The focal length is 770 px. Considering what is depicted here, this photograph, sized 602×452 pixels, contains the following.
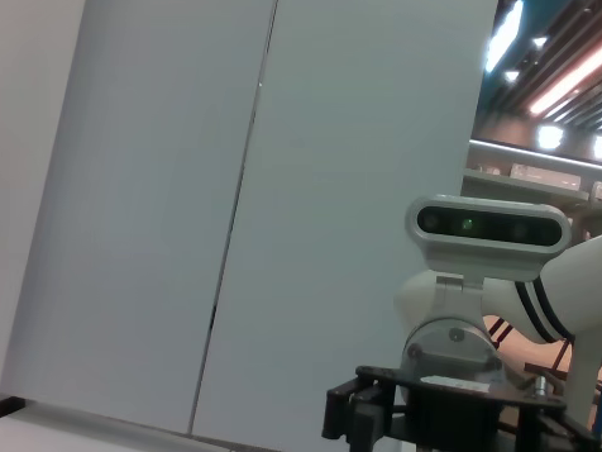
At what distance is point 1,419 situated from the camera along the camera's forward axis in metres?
1.39

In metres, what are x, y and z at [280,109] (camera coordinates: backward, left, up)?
(-1.324, 0.036, 0.201)

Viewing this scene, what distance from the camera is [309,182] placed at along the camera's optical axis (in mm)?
1321

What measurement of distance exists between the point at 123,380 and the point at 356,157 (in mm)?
574

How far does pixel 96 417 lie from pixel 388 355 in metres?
0.58

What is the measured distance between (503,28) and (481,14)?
17.939 feet

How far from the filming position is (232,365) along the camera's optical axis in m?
1.35

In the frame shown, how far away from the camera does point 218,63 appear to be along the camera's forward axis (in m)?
1.33

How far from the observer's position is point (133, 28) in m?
1.35

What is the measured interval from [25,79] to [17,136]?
0.298ft

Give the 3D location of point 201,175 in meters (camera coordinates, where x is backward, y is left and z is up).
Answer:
(-1.344, 0.174, 0.089)

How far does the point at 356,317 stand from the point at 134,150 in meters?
0.48

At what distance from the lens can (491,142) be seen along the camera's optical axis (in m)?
6.53

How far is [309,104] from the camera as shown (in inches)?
51.86

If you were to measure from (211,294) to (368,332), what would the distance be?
28.1 cm

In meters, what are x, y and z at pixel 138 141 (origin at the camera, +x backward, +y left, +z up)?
(-1.358, 0.286, 0.150)

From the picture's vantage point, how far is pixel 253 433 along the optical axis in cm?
135.5

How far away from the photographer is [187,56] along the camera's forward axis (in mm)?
1339
